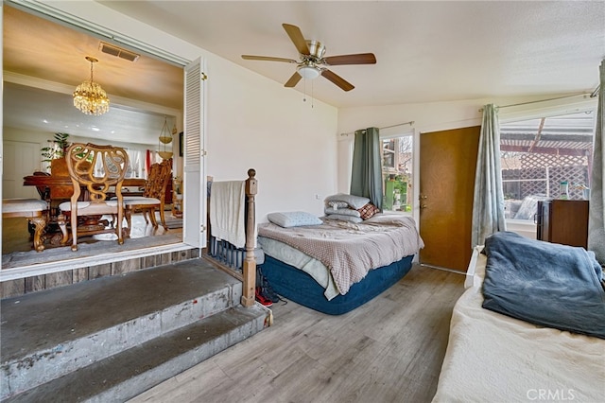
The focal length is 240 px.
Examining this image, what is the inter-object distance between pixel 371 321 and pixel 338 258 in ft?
2.25

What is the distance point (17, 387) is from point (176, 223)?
3450 millimetres

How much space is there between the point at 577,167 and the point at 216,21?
4197mm

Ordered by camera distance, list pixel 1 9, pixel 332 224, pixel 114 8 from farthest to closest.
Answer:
pixel 332 224 → pixel 114 8 → pixel 1 9

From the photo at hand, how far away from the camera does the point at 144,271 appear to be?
2.32m

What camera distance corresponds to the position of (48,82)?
396 centimetres

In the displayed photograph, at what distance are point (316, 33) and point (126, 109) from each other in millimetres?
4716

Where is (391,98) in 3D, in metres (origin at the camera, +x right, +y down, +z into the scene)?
(1.41, -1.62, 3.80)

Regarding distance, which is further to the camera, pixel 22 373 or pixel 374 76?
pixel 374 76

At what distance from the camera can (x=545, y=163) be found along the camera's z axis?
2.99 m

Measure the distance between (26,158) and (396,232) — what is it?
10.3 meters

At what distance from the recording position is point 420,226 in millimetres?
3900

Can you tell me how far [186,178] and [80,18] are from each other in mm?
1584

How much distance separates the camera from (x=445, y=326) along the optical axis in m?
2.15

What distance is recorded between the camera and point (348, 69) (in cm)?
291

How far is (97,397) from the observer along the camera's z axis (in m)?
1.24

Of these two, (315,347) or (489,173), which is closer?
(315,347)

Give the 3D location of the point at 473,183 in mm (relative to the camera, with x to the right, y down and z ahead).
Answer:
(2400, -259, 3383)

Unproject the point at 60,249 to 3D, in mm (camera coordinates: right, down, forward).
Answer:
(-2415, 477, 2404)

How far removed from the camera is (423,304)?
2586 mm

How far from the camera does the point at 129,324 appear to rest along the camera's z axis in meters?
1.56

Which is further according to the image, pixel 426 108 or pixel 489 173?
pixel 426 108

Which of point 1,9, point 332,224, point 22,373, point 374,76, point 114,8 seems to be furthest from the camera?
point 332,224
